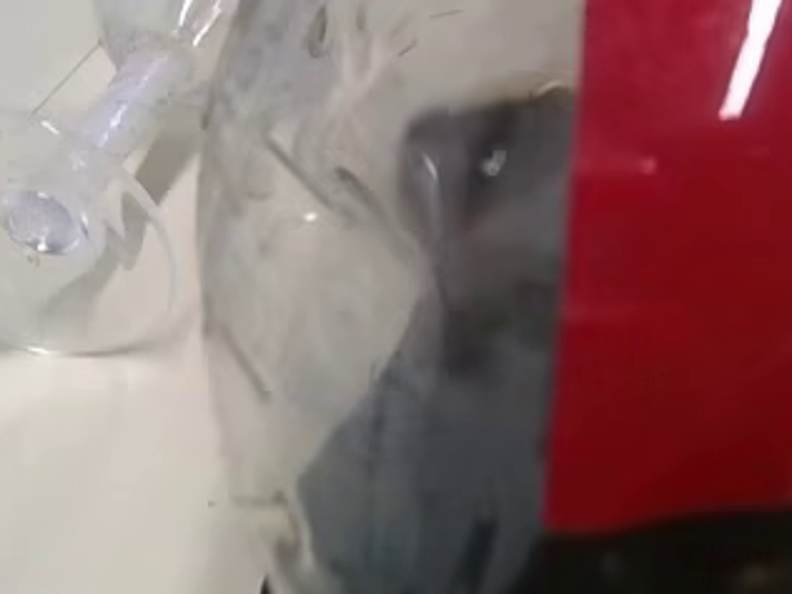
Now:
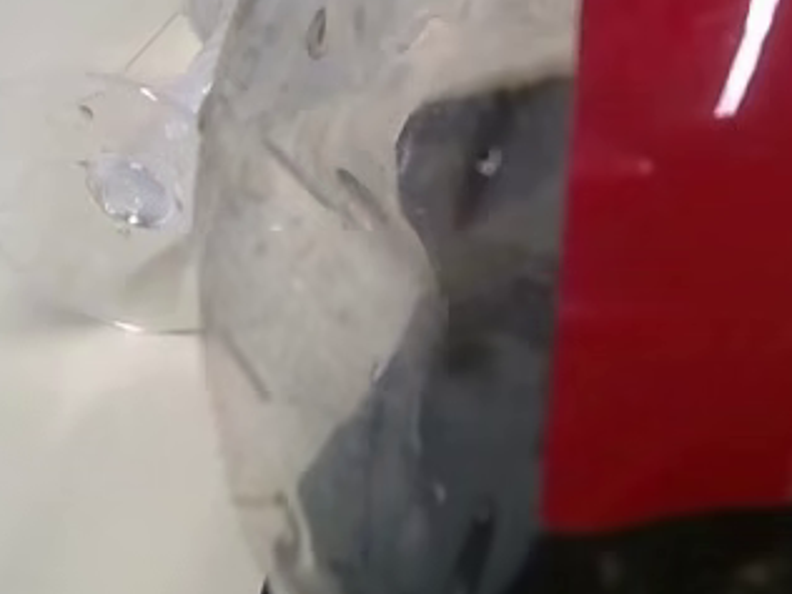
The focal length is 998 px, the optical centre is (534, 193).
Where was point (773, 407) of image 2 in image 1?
on the gripper
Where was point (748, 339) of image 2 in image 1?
on the gripper
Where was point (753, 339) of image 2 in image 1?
on the gripper
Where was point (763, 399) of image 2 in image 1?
on the gripper
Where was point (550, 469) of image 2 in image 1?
on the gripper
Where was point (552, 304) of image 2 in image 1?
on the gripper
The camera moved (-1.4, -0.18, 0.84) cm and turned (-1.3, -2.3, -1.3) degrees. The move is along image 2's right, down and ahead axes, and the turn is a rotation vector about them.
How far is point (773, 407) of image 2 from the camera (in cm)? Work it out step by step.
In image 1: it moves with the camera, so can't triangulate
Depth ~ 9.4 cm
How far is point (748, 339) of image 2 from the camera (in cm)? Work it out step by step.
In image 1: it moves with the camera, so can't triangulate
Depth ~ 10.6 cm
